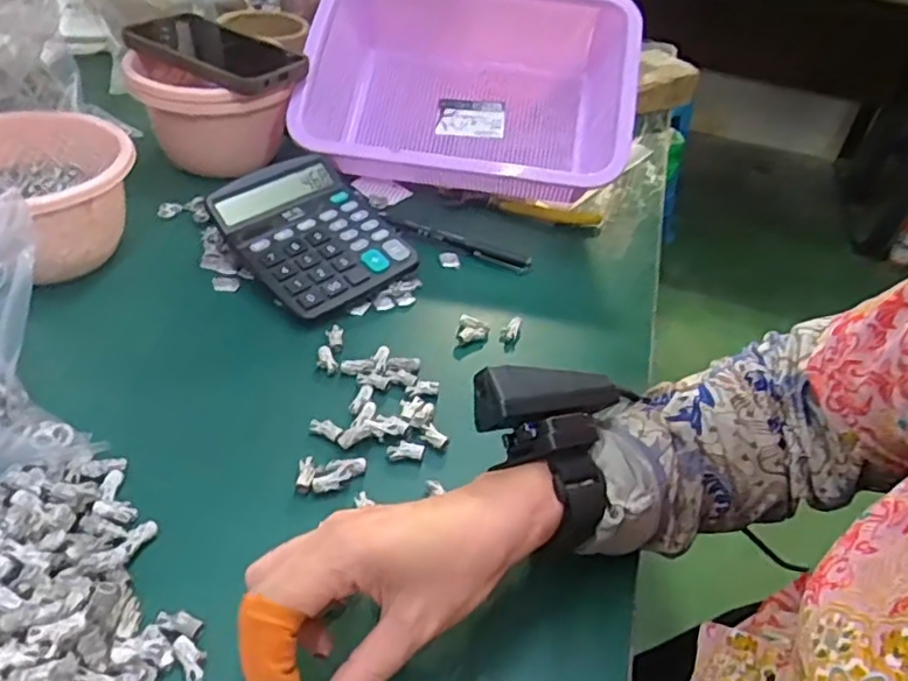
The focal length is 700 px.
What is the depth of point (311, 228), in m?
0.553
